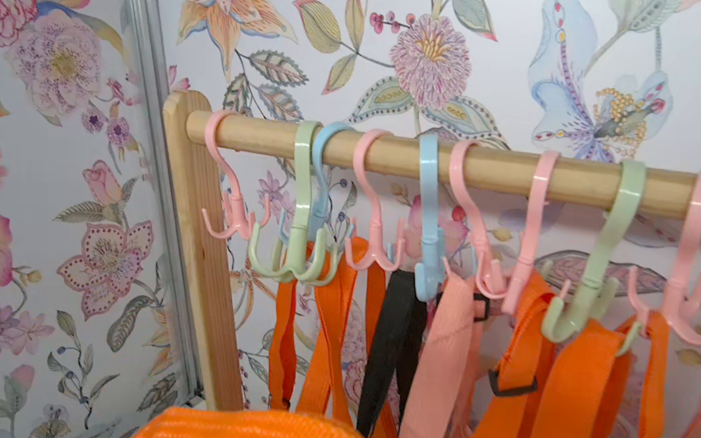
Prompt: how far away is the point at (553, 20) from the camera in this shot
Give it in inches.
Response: Maybe 18.3 in.

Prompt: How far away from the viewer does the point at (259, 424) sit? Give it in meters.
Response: Maybe 0.104 m.

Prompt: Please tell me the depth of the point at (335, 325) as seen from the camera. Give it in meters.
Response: Its depth is about 0.384 m.

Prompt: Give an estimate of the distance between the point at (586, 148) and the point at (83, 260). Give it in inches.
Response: The distance is about 29.0 in.

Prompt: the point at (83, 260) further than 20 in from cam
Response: yes

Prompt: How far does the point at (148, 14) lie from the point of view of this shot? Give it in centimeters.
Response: Its depth is about 74.3 cm.

